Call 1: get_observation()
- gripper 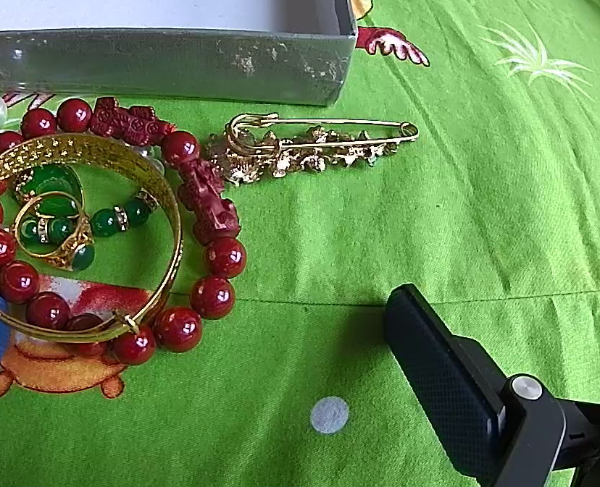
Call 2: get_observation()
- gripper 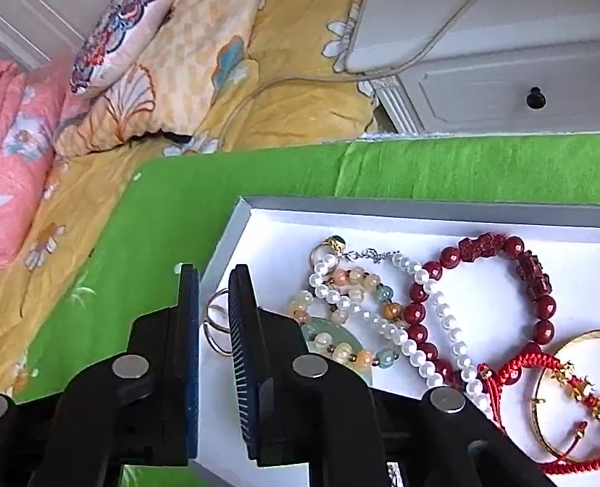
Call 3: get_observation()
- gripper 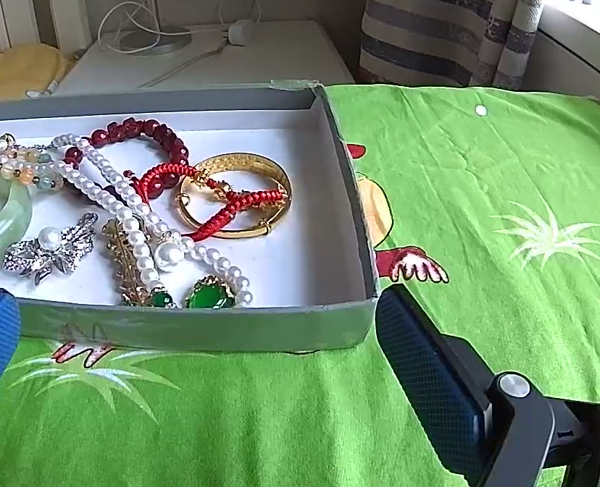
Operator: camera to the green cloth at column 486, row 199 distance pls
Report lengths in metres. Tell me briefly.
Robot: It's roughly 0.249 m from the lens.
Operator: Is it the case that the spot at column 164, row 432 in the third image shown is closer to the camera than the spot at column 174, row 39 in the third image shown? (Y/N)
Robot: Y
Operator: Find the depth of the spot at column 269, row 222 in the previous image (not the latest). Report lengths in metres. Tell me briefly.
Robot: I'd estimate 0.298 m.
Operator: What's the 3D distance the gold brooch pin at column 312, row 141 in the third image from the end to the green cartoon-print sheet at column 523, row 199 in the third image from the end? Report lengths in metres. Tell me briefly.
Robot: roughly 0.081 m
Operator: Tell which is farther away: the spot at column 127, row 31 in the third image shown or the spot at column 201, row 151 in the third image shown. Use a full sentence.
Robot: The spot at column 127, row 31 in the third image shown is the farther one.
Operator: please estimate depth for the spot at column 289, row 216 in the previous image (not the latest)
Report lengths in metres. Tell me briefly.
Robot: That's 0.288 m.
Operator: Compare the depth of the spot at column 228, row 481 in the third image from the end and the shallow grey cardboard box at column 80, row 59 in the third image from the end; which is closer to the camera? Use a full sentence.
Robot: The spot at column 228, row 481 in the third image from the end is nearer.
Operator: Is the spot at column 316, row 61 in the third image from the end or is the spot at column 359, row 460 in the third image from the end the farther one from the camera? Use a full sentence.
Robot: I'd go with the spot at column 316, row 61 in the third image from the end.
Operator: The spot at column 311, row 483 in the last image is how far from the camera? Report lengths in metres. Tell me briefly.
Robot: 0.138 m, roughly.
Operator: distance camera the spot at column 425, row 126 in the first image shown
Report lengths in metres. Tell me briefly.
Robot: That's 0.159 m.
